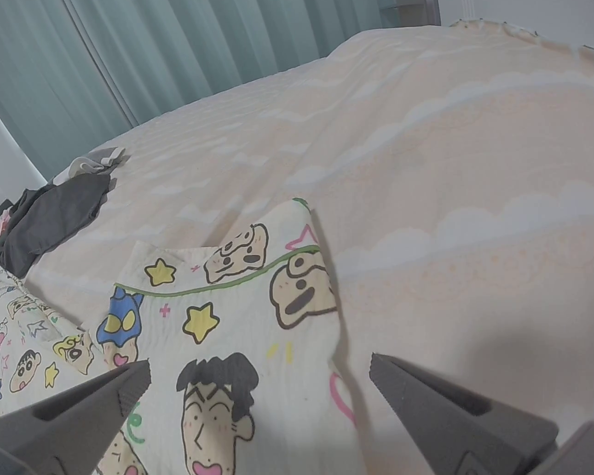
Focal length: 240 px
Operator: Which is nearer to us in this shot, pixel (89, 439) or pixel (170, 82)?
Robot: pixel (89, 439)
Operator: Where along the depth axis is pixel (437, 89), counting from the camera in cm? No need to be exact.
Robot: 13 cm
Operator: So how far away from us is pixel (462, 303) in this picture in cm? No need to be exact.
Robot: 8 cm
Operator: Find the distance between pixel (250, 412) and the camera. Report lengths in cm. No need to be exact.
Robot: 8 cm
